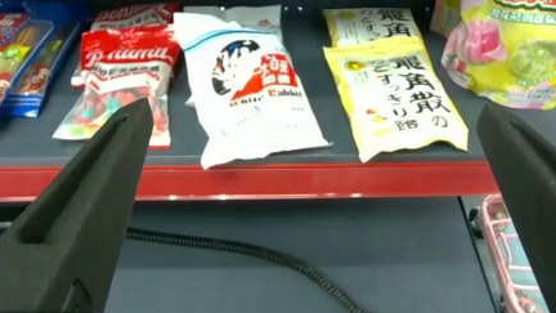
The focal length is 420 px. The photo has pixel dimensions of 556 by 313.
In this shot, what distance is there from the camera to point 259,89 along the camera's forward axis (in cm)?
39.9

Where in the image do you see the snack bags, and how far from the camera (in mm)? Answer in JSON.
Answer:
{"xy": [249, 83], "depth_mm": 407}

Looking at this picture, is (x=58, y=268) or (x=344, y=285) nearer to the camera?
(x=58, y=268)

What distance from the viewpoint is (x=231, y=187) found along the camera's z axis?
396 millimetres

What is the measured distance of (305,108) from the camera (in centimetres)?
40.3

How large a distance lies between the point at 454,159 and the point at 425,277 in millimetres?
328

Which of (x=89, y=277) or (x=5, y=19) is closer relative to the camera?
(x=89, y=277)

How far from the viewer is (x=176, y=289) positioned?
0.65m

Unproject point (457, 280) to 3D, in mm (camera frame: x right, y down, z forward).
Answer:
(274, 188, 653)

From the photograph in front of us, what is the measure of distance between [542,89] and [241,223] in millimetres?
471

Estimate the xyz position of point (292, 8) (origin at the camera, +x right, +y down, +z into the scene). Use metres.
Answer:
(0.020, -0.194, 0.550)

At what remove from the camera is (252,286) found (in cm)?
64.9

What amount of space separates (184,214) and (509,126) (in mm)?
654

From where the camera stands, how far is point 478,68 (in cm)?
43.5

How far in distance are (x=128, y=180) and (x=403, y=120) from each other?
332 millimetres

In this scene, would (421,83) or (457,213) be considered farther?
(457,213)

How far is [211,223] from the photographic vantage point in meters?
0.71

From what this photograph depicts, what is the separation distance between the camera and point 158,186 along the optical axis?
1.299ft
